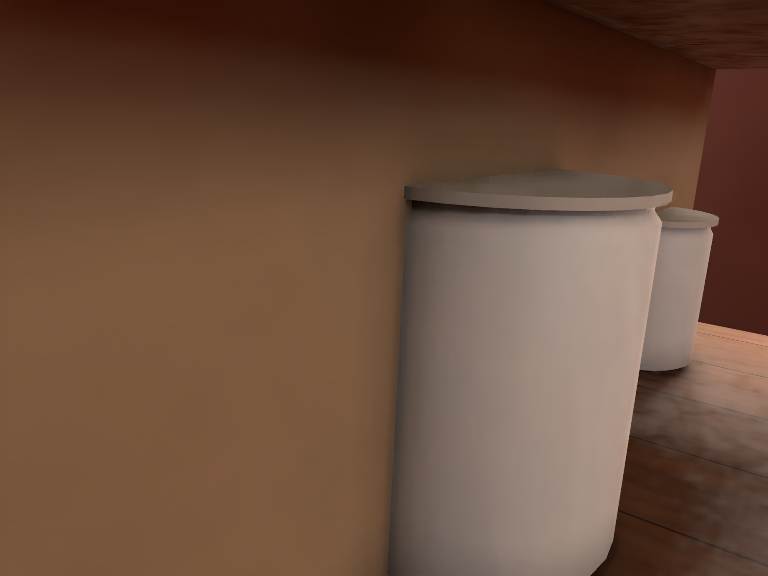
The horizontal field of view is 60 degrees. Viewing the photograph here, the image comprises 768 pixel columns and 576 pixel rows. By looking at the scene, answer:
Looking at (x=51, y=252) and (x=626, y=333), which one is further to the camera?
(x=626, y=333)

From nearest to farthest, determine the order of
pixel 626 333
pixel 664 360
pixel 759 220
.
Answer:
pixel 626 333
pixel 664 360
pixel 759 220

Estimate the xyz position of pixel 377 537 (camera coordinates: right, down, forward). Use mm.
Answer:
(-4, 136, 360)

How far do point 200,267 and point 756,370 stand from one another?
0.70 metres

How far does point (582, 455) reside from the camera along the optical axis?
1.148 ft

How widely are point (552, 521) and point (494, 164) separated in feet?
0.67

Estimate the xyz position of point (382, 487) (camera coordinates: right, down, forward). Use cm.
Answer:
(-0.1, 10.7, 35.5)

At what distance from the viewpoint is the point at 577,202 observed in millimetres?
304

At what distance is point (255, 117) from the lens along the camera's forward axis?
0.766 ft

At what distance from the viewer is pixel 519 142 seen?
1.353ft

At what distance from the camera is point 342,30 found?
0.26 metres

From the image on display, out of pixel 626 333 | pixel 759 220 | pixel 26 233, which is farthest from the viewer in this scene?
pixel 759 220

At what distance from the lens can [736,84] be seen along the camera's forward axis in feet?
7.54

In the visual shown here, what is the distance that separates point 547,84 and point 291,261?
9.92 inches

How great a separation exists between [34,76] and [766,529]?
49.3cm

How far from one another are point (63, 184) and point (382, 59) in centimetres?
15.3

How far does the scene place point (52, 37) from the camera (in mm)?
172

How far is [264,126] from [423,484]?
0.21 m

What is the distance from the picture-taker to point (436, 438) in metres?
0.34

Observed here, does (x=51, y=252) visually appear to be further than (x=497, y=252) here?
No

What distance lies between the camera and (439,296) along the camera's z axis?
1.063 ft

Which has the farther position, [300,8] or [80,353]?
[300,8]

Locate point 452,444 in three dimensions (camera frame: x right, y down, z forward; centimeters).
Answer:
(3.5, 8.1, 34.1)
